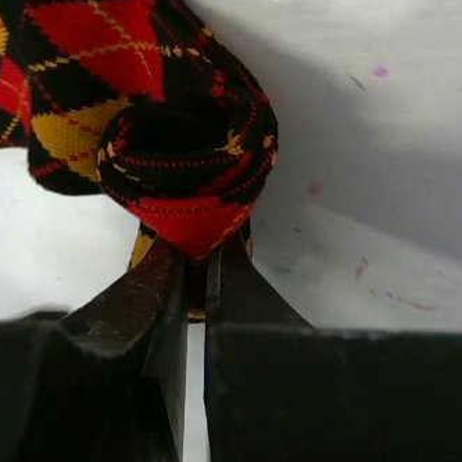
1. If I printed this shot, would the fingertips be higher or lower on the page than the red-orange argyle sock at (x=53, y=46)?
lower
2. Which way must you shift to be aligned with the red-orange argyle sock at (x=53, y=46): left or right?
left
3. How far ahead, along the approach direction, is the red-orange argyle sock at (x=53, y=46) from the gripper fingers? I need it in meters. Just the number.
0.041
